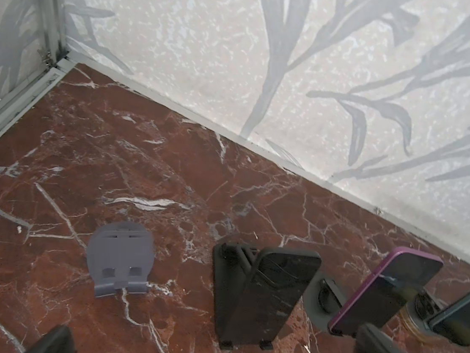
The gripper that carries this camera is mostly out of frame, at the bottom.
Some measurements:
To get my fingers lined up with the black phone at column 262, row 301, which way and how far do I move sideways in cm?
5.5 cm to the right
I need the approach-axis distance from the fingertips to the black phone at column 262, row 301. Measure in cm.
16.1 cm
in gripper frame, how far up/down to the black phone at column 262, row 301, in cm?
16.1 cm down
